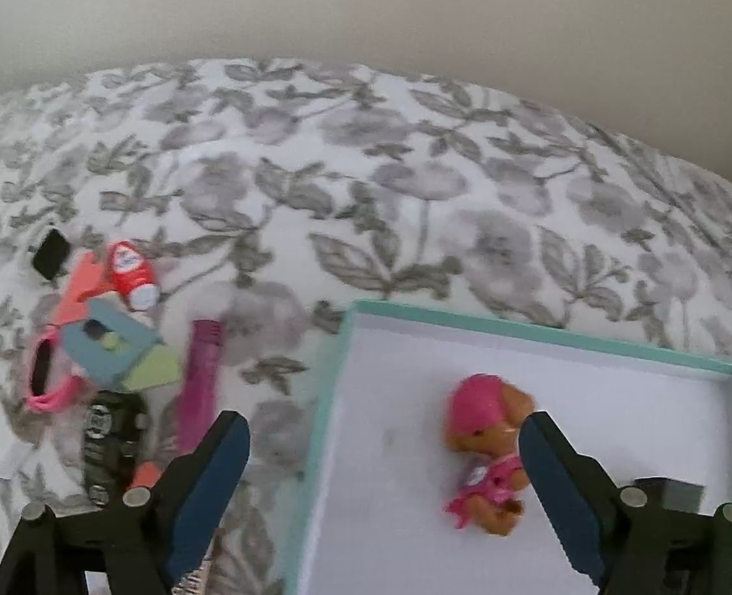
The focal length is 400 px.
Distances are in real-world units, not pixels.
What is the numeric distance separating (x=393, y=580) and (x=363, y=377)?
0.112 m

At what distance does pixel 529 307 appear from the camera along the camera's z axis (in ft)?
0.773

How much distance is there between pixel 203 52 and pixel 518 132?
1.281 ft

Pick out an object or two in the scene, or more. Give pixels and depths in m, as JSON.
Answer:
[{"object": "grey-green toy house", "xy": [117, 349], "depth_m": 0.171}, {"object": "black plug adapter", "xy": [670, 492], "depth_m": 0.147}, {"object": "pink-and-brown toy pup", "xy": [485, 452], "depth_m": 0.171}, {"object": "red toy", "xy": [130, 275], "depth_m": 0.225}, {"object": "teal-rimmed white box", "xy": [327, 417], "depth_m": 0.183}, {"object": "purple stick", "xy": [197, 378], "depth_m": 0.206}]

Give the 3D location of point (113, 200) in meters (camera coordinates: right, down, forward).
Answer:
(-0.216, -0.085, 0.282)

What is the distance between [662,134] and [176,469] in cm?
52.1

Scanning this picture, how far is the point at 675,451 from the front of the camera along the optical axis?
18.4cm

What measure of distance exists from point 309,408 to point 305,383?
0.047ft

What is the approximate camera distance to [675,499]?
14.5 cm

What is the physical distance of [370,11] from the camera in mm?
334

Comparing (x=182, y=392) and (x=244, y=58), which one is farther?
(x=244, y=58)

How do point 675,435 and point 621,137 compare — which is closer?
point 675,435

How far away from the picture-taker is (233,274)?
246mm

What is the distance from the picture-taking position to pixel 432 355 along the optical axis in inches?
8.58

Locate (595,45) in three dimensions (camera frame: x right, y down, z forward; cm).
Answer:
(22.9, -26.1, 29.2)

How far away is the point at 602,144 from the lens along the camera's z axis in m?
0.316

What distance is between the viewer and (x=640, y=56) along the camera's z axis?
10.99 inches

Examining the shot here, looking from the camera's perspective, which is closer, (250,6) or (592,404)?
(592,404)
